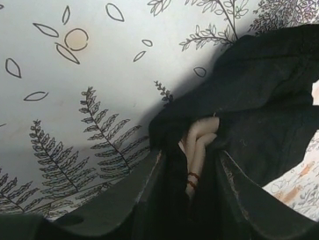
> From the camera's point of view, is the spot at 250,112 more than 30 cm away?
No
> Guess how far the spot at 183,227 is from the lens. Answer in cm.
About 13.6 cm
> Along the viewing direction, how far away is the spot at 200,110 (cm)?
About 14.1 cm
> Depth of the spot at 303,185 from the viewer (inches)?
About 14.0 in
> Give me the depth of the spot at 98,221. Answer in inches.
About 2.9 in
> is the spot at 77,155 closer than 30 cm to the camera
Yes
